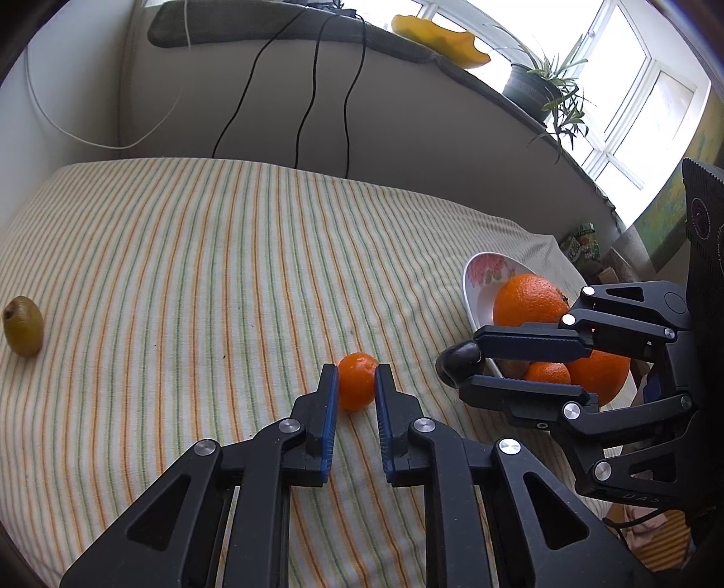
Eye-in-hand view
By my estimate, point (459, 369) is 4 in from the camera.
The depth gap between point (344, 314) and the farther point (285, 163) is 9 in.
Point (330, 304) lies at roughly 7 in from the camera.
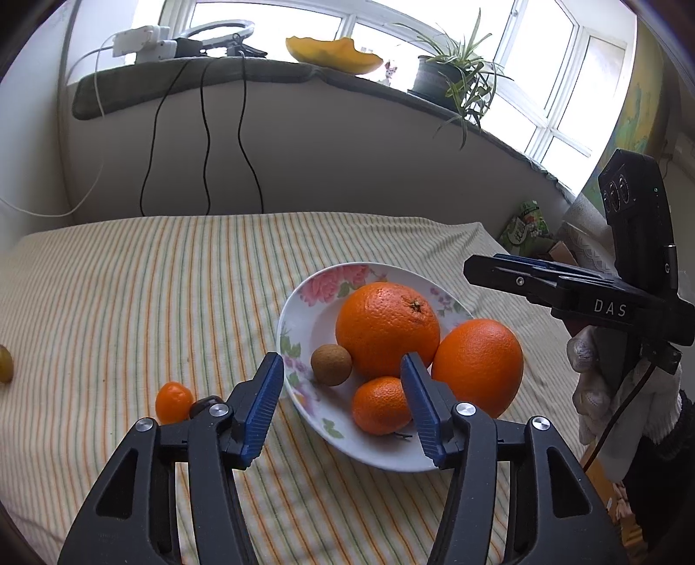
By my estimate, point (447, 127) is 18 in from the camera.
Point (335, 293) lies at roughly 9 in from the camera.
